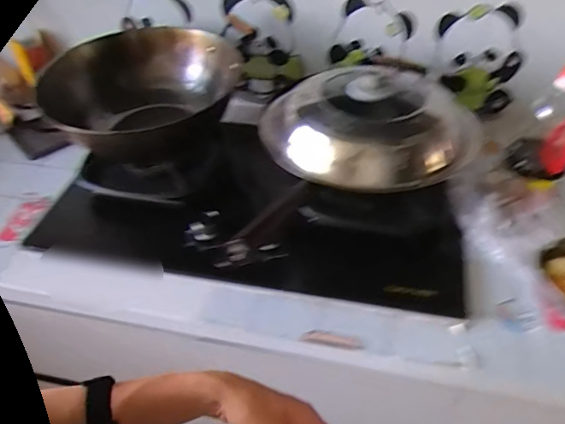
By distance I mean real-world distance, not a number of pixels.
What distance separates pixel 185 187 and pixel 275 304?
0.280 metres

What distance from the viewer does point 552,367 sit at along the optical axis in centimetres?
64.5

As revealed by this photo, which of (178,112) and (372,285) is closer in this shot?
(372,285)

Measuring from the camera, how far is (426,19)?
91.0 cm

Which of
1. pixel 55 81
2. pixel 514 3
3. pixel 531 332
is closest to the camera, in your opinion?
pixel 531 332

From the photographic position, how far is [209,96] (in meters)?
0.945

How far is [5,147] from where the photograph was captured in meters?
1.118

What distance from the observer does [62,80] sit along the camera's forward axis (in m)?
0.984

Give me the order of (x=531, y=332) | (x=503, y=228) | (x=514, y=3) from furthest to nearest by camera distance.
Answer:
(x=514, y=3), (x=503, y=228), (x=531, y=332)

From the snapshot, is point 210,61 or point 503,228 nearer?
point 503,228

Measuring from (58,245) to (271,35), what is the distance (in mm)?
616

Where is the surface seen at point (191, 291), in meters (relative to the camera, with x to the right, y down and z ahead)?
(-0.143, 0.125, 0.748)

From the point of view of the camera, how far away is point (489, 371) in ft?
2.105

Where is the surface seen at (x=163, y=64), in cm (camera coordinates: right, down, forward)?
(-25.2, -31.3, 101.6)

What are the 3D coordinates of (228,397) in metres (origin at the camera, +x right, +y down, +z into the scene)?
(-0.049, 0.168, 0.434)

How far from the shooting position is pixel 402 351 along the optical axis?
26.45 inches

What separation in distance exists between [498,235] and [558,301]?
0.413ft

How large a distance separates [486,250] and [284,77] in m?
0.606

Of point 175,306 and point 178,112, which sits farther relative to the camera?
point 178,112

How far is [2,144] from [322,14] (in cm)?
79.8

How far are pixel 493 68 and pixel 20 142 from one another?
1058 mm

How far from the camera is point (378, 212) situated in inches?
31.32

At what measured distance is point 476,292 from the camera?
2.426 feet
